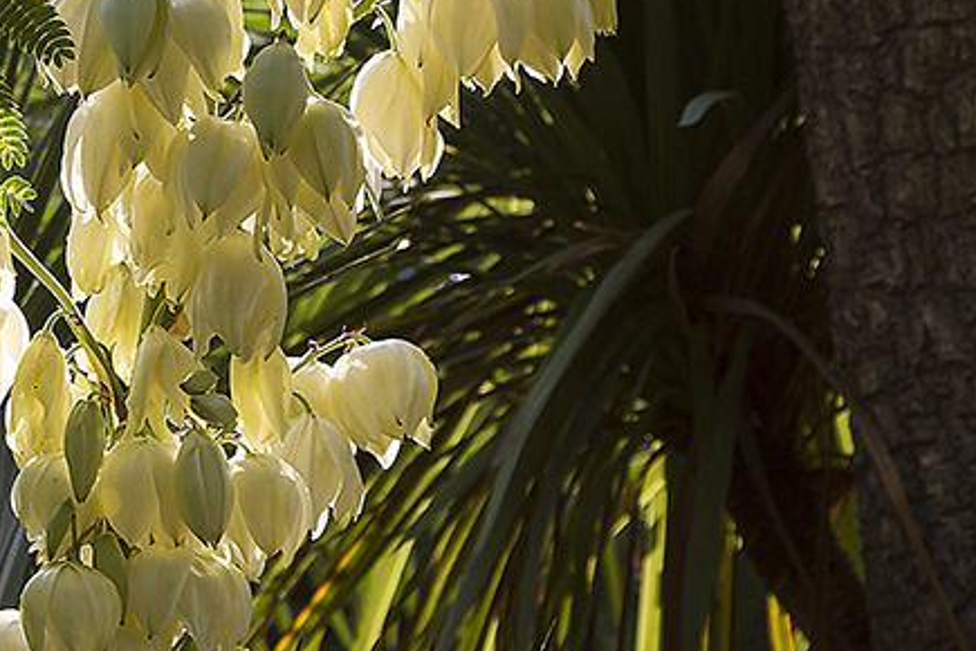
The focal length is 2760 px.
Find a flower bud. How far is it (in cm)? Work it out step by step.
Position in the image: (37, 400)
Edge pixels: (30, 461), (48, 333)
Apparent span = √((48 - 30)² + (461 - 333)²) = 129 px
Real span ≈ 5.1 cm
Depth = focal length · real span / apparent span = 2760 · 5.1 / 129 = 109.1 cm
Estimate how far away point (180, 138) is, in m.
1.033
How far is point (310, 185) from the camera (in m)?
1.022
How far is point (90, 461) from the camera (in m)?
1.021
